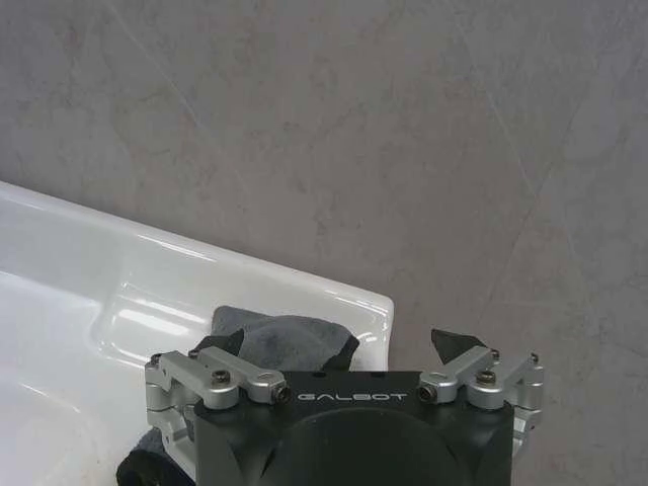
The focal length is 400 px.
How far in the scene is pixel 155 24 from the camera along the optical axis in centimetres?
28.4

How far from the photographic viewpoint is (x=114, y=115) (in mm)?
306

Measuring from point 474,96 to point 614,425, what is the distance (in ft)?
1.104

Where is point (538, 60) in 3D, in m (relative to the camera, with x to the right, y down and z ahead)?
(0.156, -0.132, 0.277)

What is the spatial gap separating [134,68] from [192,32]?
5.3 centimetres

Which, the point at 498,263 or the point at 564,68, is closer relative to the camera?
the point at 564,68

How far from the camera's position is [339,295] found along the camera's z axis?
31.4cm

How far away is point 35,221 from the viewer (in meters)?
0.306

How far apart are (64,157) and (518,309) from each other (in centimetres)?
40.3

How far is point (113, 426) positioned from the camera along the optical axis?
0.230m

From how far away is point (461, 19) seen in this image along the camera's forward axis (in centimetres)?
27.2

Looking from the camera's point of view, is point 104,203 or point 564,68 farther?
point 104,203

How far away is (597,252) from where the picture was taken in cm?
31.8

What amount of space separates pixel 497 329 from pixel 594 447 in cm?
16.7

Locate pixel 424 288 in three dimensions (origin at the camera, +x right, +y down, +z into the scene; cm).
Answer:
(9.1, 3.6, 33.9)

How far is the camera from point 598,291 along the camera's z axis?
329 millimetres

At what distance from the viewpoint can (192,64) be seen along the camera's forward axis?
292mm

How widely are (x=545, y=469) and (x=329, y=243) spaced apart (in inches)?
12.60

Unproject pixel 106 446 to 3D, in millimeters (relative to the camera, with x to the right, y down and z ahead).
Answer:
(-119, 112, 218)

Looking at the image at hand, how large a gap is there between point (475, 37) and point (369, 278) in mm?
199
